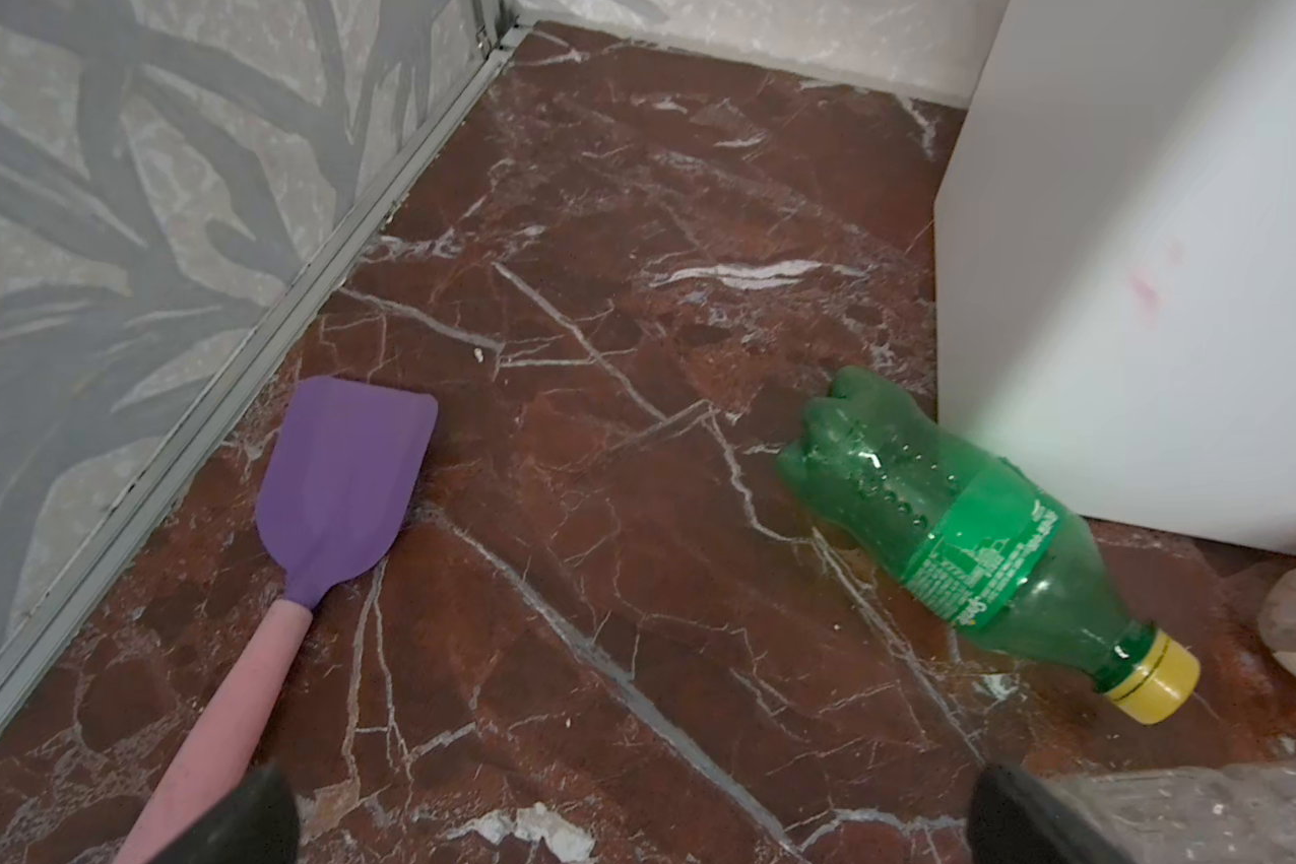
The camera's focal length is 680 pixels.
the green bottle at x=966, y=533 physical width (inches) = 2.3
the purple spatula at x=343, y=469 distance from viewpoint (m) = 0.312
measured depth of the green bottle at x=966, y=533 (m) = 0.251
